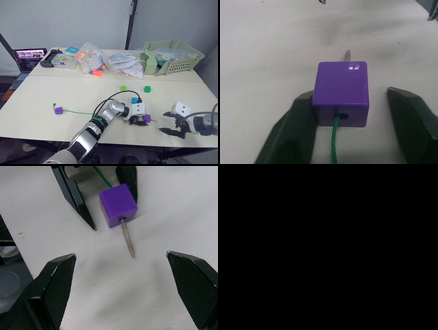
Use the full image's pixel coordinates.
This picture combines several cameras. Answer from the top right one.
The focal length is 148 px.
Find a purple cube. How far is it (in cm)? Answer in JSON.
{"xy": [341, 91], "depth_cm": 7.6}
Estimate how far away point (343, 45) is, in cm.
12.9
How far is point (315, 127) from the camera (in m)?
0.08
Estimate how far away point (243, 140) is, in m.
0.09
